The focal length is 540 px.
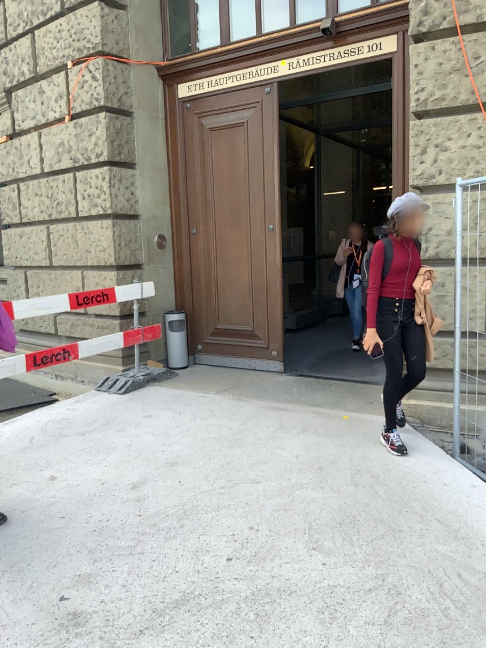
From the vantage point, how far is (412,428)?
3.86 meters

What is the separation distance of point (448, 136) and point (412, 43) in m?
0.68

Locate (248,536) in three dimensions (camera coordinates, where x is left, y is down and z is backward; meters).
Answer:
(-0.02, 1.04, -2.64)

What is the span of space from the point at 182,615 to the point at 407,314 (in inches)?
87.2

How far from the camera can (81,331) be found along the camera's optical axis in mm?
4984

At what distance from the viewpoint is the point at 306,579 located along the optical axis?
2.30 m

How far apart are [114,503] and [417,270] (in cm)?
231

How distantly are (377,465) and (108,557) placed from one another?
166 cm

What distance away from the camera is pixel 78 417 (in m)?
4.34

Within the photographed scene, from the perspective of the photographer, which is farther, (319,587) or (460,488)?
(460,488)

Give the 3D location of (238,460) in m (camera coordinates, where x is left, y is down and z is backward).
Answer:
(0.04, 0.89, -3.48)

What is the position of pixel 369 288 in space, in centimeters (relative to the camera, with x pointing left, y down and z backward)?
(-80, -21, -345)

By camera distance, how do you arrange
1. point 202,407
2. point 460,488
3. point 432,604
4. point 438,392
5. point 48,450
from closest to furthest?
point 432,604, point 460,488, point 48,450, point 438,392, point 202,407

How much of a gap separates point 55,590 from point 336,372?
321 cm

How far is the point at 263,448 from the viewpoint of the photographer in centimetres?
366

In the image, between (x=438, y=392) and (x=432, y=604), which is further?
(x=438, y=392)

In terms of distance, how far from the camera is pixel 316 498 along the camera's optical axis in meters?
2.97

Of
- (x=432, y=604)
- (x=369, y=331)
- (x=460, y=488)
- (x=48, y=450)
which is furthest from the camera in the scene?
(x=48, y=450)

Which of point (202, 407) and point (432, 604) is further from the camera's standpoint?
point (202, 407)

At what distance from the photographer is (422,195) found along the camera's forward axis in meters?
3.78

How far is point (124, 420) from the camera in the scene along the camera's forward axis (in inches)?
168

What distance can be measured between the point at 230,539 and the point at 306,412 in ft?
5.83

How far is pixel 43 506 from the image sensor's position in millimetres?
3018
